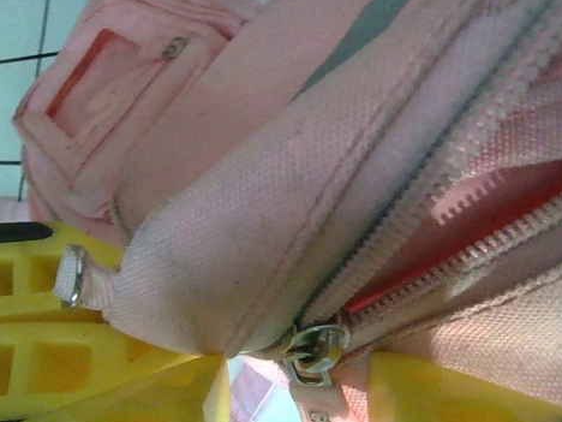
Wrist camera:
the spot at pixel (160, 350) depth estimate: 0.096 metres
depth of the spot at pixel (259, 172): 0.078 metres
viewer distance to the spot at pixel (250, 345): 0.090 metres
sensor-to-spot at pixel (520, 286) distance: 0.078 metres
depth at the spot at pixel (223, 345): 0.090 metres
